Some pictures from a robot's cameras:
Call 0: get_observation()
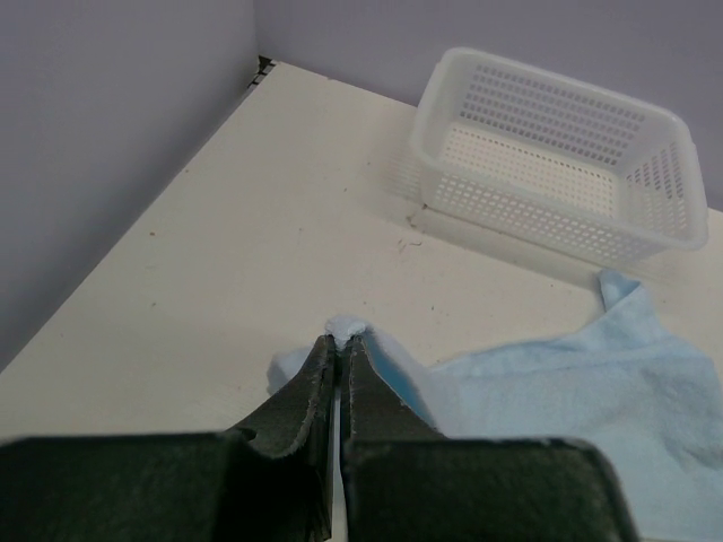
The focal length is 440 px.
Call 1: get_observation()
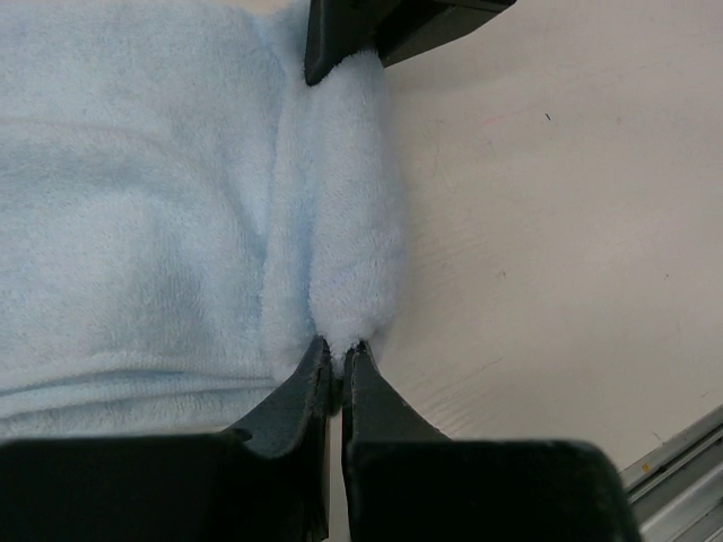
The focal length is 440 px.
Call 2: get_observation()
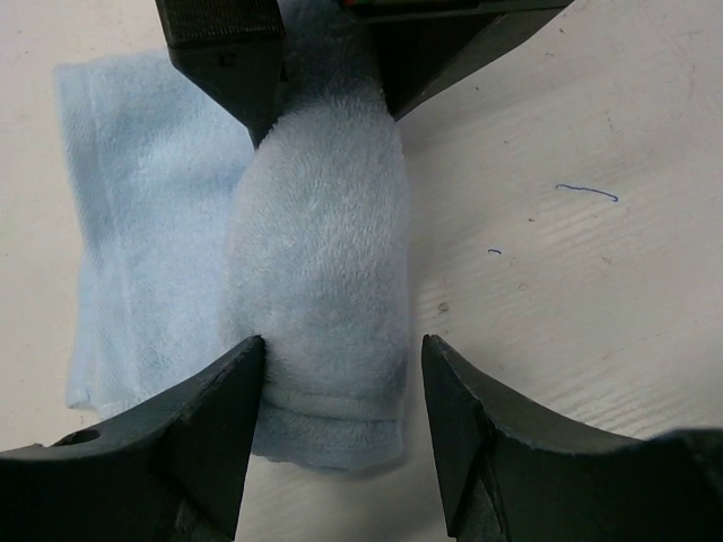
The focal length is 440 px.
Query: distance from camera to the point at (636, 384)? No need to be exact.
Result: 16 cm
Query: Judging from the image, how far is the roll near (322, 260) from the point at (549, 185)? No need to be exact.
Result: 11 cm
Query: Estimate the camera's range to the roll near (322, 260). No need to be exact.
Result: 13 cm
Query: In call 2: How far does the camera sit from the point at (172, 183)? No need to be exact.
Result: 19 cm
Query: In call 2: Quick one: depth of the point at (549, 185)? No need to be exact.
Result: 18 cm
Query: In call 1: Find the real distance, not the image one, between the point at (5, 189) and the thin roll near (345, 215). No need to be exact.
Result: 12 cm
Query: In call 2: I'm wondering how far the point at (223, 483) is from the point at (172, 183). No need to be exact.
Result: 13 cm
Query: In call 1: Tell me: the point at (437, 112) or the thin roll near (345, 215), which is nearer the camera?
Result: the thin roll near (345, 215)
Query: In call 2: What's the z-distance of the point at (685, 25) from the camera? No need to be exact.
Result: 19 cm
